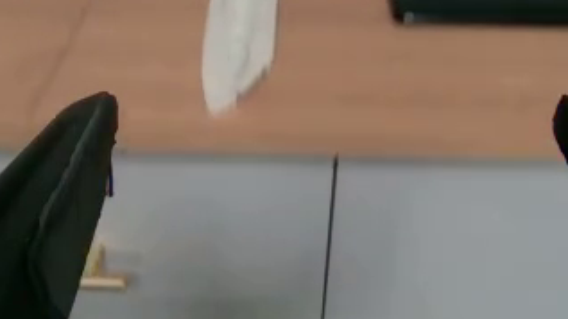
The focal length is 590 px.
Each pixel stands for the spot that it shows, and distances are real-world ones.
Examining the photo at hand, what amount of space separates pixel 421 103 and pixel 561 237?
0.595ft

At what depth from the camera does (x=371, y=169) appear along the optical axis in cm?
36.7

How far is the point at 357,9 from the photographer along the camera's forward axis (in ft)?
1.28

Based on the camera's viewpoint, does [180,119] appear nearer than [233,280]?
Yes

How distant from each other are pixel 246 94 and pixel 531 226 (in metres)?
0.23

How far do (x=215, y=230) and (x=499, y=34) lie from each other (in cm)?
23.5

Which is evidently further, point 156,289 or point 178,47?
point 156,289

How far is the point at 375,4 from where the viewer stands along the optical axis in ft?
1.29

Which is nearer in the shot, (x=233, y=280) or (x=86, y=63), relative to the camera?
(x=86, y=63)

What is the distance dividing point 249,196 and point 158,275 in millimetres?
133

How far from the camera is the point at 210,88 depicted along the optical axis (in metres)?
0.32

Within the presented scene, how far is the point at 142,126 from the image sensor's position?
0.32 m

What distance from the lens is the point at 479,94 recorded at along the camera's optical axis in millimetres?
335

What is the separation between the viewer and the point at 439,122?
12.63 inches

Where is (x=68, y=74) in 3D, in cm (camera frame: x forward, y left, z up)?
(33.9, 12.5, 5.0)

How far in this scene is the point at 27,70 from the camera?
339 millimetres

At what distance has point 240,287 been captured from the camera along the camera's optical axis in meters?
0.49

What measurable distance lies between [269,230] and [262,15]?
0.15 m

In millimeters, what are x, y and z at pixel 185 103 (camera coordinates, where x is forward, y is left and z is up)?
(323, 54, 32)

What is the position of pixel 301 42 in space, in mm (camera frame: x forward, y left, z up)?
(362, -11, 74)

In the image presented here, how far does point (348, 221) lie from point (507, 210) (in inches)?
4.34
